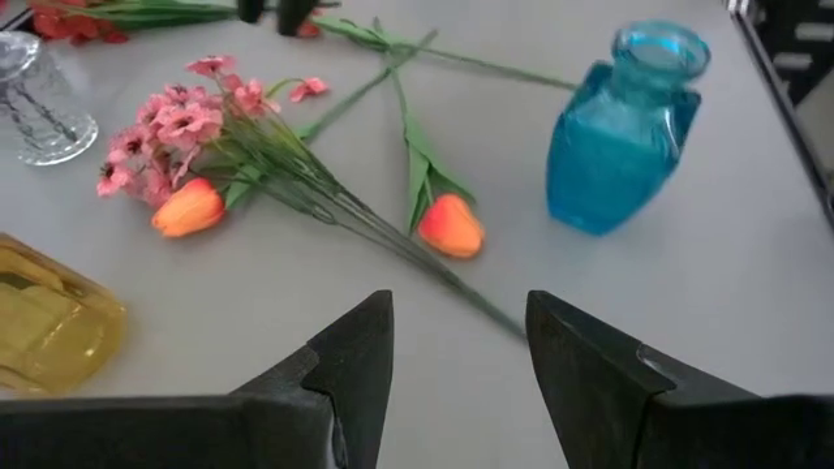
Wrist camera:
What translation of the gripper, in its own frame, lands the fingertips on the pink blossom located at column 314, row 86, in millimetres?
Using the gripper's own axes, the move from the fingertips to the pink blossom located at column 314, row 86 is 108 mm left, 55 mm up and 310 mm forward.
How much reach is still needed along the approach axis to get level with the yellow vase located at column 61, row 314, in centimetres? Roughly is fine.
About 9 cm, forward only.
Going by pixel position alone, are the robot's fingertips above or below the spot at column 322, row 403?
In the photo, the robot's fingertips are above the spot at column 322, row 403.
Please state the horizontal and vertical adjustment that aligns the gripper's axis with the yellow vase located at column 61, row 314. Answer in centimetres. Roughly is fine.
In the end effector's frame, pointing the fingers straight at the yellow vase located at column 61, row 314 calls for a shift of 20 cm left and 6 cm down.
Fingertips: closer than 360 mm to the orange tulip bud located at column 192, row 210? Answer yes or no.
yes
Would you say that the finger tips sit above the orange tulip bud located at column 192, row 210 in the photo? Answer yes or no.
No.
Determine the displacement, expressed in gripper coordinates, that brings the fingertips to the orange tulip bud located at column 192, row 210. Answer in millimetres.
Shift 163 mm left, 22 mm down and 172 mm forward.
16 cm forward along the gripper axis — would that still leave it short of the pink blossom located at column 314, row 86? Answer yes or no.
yes
